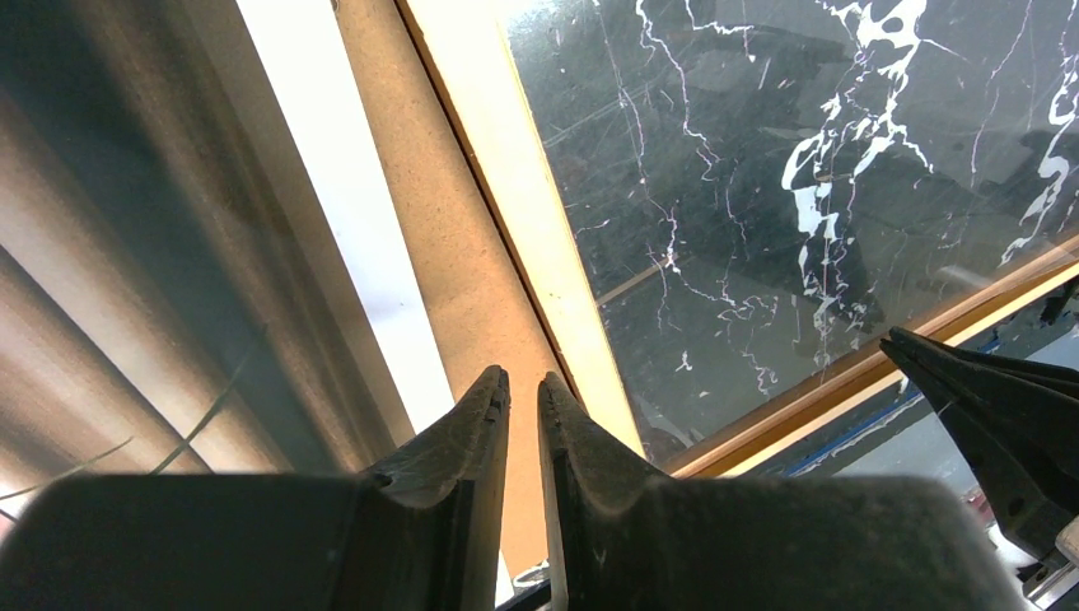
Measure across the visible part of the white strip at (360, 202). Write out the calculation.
True size ≈ 1.7 cm
Endpoints: (326, 217), (389, 191)
Apparent size = sqrt((389 - 326)^2 + (217 - 191)^2) = 68 px
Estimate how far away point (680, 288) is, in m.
0.218
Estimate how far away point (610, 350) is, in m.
0.222
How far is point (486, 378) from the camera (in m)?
0.133
